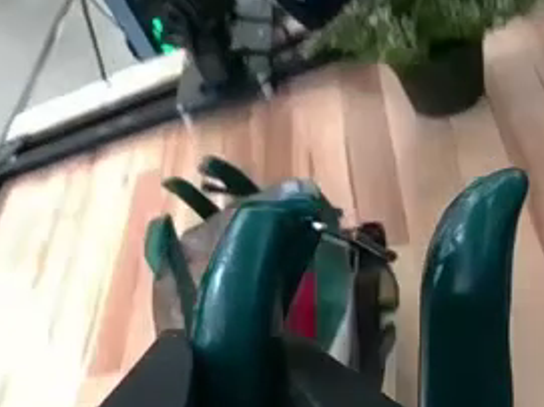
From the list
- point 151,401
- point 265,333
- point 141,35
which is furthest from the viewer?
point 141,35

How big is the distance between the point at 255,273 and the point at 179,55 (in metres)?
0.915

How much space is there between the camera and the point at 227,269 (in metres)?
0.100

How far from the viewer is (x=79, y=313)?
0.653 m

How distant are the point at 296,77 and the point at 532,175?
341 millimetres

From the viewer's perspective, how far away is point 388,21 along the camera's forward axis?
0.549 meters

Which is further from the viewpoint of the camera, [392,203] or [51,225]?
[51,225]

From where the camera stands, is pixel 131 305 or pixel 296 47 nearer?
pixel 131 305

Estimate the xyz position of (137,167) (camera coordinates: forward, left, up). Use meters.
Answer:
(0.820, 0.173, 0.046)

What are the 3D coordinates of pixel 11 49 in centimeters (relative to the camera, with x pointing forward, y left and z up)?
(422.7, 175.3, 104.5)

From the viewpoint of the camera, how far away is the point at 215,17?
75.4cm

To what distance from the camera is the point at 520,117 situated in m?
0.633

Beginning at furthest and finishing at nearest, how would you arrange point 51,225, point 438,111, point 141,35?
1. point 141,35
2. point 51,225
3. point 438,111

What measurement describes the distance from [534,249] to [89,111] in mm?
655

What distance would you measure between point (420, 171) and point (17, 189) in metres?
0.572

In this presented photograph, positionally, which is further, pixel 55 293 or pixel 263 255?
pixel 55 293

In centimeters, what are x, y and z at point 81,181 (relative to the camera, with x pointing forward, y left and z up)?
(84.9, 25.6, 3.0)

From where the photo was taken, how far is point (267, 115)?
791 millimetres

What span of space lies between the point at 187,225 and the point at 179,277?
0.283 m

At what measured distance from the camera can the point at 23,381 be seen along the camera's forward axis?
1.998 feet

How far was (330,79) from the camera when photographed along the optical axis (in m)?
0.800

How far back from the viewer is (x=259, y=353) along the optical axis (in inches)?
3.77

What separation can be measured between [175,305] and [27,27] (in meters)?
4.482
